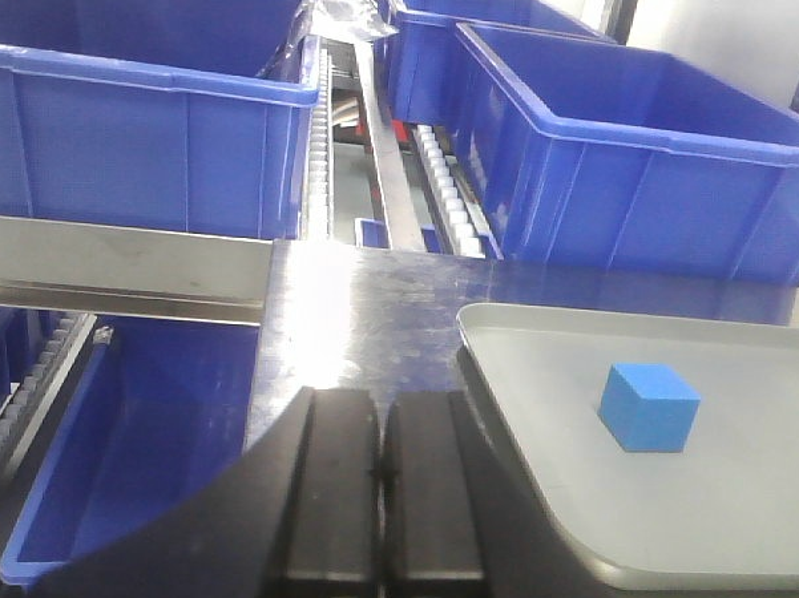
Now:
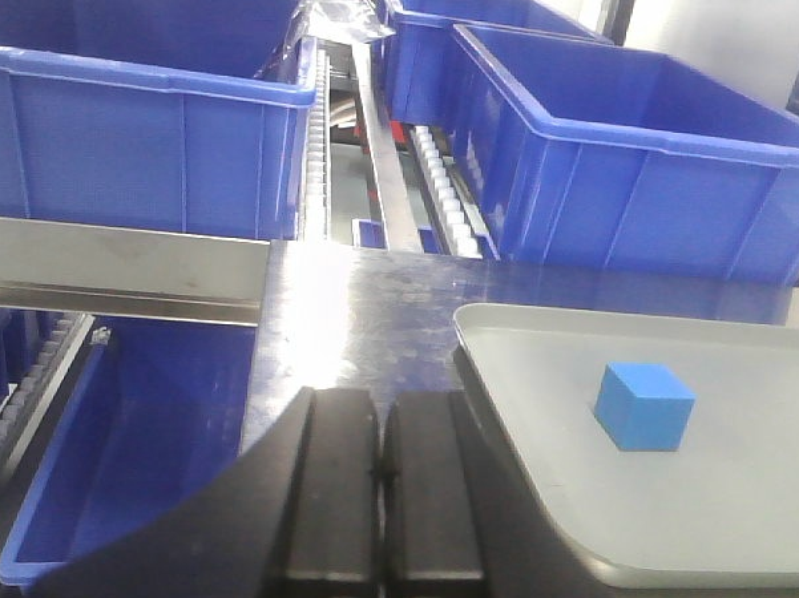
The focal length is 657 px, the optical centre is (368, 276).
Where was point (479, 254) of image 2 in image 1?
[481, 254]
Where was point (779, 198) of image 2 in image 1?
[784, 198]
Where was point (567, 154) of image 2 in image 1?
[570, 154]
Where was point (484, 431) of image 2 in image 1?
[487, 431]
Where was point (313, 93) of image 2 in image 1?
[316, 92]
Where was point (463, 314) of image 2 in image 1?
[466, 314]
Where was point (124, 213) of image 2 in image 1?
[127, 212]
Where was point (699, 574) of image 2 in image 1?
[705, 576]
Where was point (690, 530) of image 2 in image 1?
[695, 532]
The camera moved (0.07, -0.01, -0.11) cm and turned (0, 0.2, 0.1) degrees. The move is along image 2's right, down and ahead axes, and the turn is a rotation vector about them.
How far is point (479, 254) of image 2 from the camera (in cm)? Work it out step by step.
Same point in image 1: (481, 254)
Lens distortion: small
Corrected for the turn = (481, 254) rotated by (0, -0.2, -0.1) degrees = (479, 254)
Shift in x = 479 - 479 = 0 px, too small to triangulate
Depth by eye ~ 69.8 cm
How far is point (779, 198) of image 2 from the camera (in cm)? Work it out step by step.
Same point in image 1: (784, 198)
Lens distortion: small
Corrected for the turn = (784, 198) rotated by (0, -0.2, -0.1) degrees = (781, 197)
Shift in x = 781 - 779 = 2 px, too small to triangulate
Depth by eye ~ 62.3 cm
